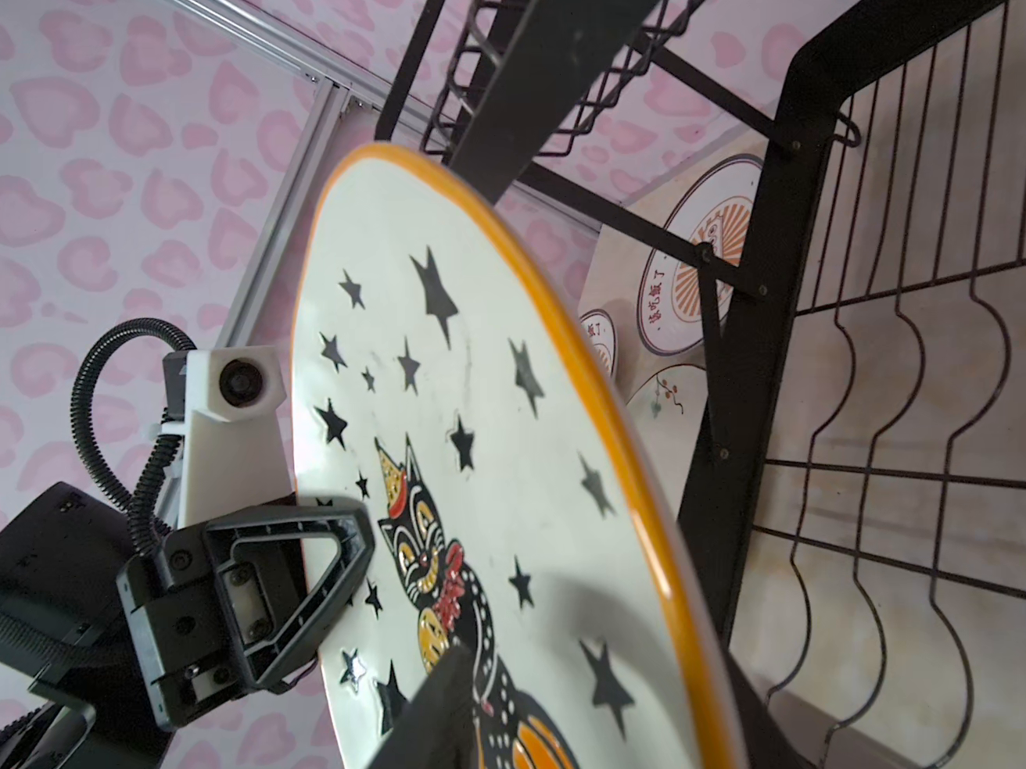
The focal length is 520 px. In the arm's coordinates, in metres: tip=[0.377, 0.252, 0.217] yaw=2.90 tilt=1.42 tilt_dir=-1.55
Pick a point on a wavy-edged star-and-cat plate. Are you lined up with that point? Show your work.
Wavy-edged star-and-cat plate: pixel (458, 416)
Where the gripper would land if lowered vertically: (570, 674)
Offset right in the picture ≈ 0.006 m (measured in the arm's xy plane; from this camera angle, the point appears left of the landing spot)
Offset up in the picture ≈ 0.041 m
Picture right, in the arm's axes = (cos(yaw), sin(yaw)) = (cos(2.90), sin(2.90)) = (-0.971, 0.239)
Picture up, in the arm's axes = (-sin(yaw), cos(yaw)) = (-0.239, -0.971)
Move = offset right * picture right + offset up * picture up = 0.006 * (-0.971, 0.239) + 0.041 * (-0.239, -0.971) = (-0.016, -0.038) m
Goal = tip + move = (0.377, 0.252) + (-0.016, -0.038) = (0.361, 0.214) m
Length of the move = sqrt((-0.016)^2 + (-0.038)^2) = 0.041 m
Lined up (within 0.02 m)? 0.041 >= 0.02, so no
